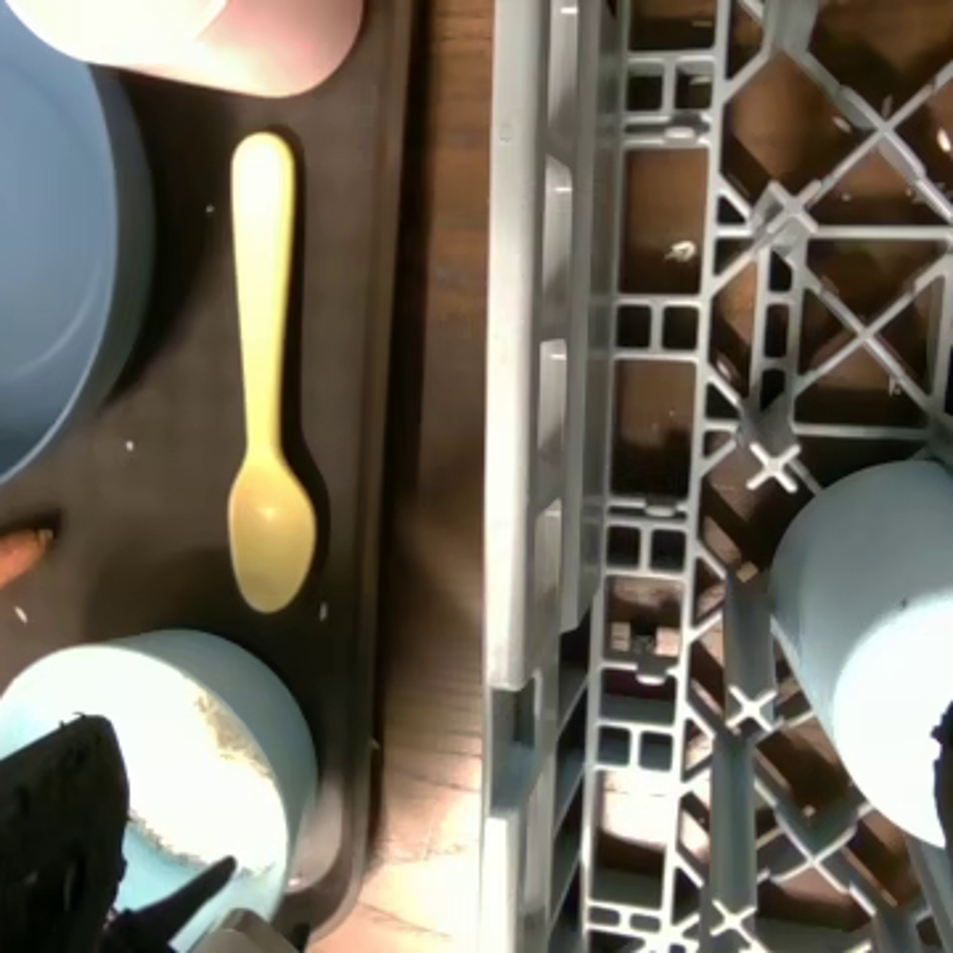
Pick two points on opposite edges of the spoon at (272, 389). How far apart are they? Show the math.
Real span ≈ 16.0 cm
Endpoints: (272, 136), (272, 610)
Apparent span = 610 − 136 = 474 px
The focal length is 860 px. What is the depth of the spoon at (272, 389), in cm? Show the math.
Depth = focal length × real span ÷ apparent span = 860 × 16.0 ÷ 474 = 29.0 cm
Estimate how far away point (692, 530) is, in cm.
25.9
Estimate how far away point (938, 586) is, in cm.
16.3
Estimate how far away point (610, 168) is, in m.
0.233
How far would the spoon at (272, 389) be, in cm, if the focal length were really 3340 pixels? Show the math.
Depth = focal length × real span ÷ apparent span = 3340 × 16.0 ÷ 474 = 112.7 cm
